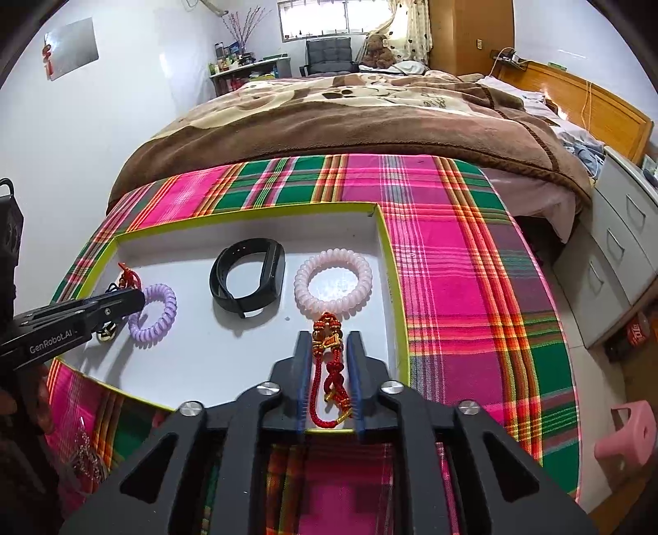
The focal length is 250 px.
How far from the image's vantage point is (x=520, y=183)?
48.9 centimetres

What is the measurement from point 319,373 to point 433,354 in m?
0.068

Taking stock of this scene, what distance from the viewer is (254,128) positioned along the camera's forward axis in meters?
0.615

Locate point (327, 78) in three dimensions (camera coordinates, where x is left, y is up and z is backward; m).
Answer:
(-0.003, 1.054, -1.047)

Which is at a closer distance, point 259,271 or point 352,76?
point 259,271

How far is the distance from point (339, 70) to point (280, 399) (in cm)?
266.2

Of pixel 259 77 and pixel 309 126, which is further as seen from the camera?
pixel 259 77

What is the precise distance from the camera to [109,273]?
0.650ft

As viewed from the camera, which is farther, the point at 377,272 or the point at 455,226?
the point at 455,226

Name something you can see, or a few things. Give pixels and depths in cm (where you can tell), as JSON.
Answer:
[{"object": "purple coil bracelet", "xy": [158, 313]}, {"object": "thin chain", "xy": [86, 453]}, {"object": "pink stool", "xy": [633, 428]}, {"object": "red knotted charm", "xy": [331, 371], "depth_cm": 12.6}, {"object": "plaid cloth", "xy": [452, 288], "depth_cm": 16.4}, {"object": "black band", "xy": [247, 280]}]

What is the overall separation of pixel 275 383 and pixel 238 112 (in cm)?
91.5

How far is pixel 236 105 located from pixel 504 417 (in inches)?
41.02

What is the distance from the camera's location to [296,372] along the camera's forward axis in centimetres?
9.0

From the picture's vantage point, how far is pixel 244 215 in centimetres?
19.4

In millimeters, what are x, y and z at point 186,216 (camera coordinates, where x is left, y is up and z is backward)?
(168, 71, -264)

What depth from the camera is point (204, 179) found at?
0.320m

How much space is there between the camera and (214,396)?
0.130 metres

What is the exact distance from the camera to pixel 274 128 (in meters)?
0.604
